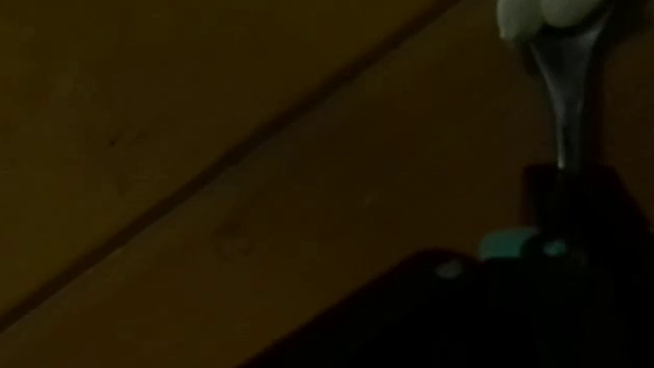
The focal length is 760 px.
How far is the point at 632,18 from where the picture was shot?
165 millimetres

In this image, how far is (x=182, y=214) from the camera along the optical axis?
17.0 centimetres

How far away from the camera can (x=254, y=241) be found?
17.1 centimetres

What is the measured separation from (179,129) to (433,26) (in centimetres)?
5.9

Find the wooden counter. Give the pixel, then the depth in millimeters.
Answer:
(237, 4), 165 millimeters

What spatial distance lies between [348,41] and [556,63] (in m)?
0.046

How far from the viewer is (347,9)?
0.165 metres

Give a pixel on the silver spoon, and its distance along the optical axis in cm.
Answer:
(567,55), 15.9 cm

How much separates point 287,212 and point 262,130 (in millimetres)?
19

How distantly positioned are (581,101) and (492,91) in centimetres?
2.0

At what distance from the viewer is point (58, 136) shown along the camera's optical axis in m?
0.168

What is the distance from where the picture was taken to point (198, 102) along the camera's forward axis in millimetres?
167

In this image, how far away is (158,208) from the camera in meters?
0.170

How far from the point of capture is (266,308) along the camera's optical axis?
6.78 inches

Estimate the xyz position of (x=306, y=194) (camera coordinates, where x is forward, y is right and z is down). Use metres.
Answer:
(0.169, -0.004, 0.002)

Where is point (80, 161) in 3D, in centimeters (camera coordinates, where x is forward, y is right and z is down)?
(16.9, -5.1, -0.5)
